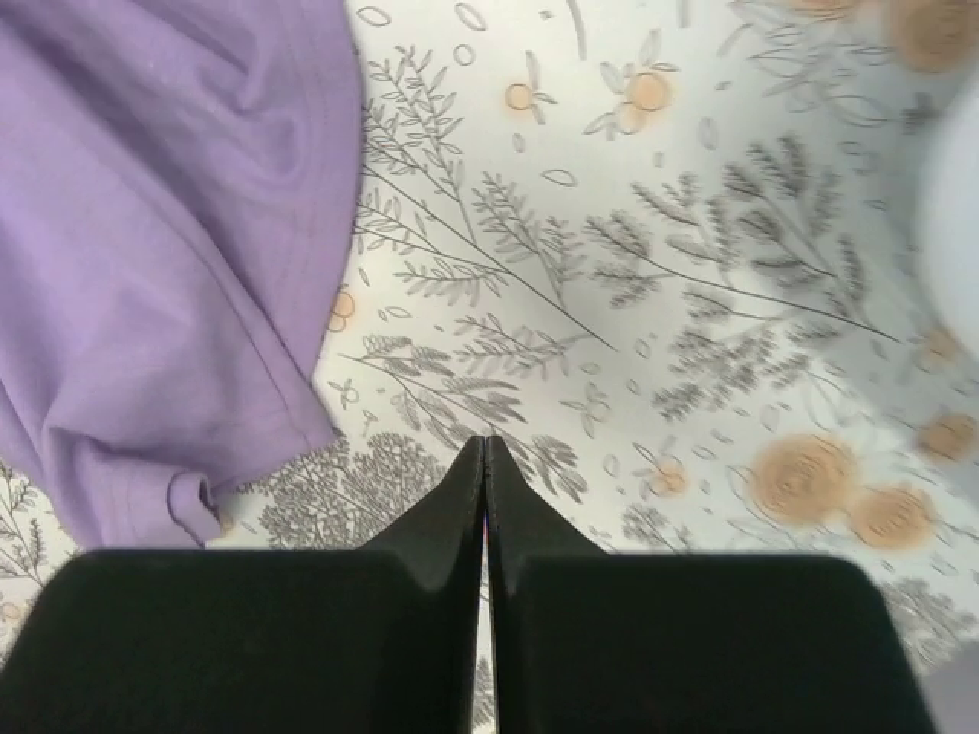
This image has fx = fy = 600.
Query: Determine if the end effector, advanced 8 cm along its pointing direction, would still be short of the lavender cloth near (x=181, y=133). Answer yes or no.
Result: yes
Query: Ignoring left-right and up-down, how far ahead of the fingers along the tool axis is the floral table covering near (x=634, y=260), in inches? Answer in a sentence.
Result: The approach-axis offset between the TCP and the floral table covering near (x=634, y=260) is 3.4 in.
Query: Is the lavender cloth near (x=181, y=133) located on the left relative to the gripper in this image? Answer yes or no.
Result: yes
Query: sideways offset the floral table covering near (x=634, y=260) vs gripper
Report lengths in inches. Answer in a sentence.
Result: The left/right displacement of the floral table covering near (x=634, y=260) relative to the tool tip is 2.1 in to the right.
